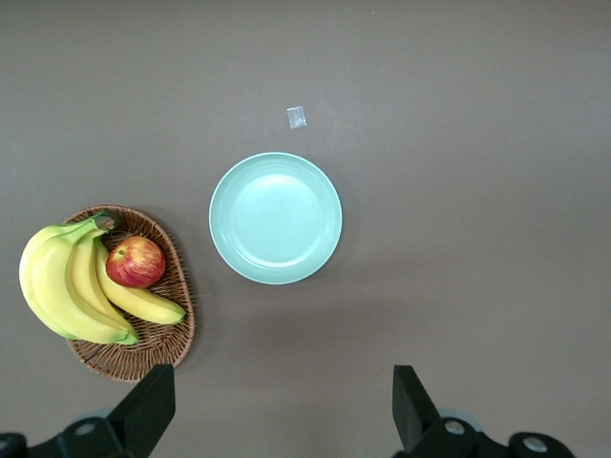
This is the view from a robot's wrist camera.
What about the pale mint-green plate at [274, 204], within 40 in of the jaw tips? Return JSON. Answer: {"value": true}
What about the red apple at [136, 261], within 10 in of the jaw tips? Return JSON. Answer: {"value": false}
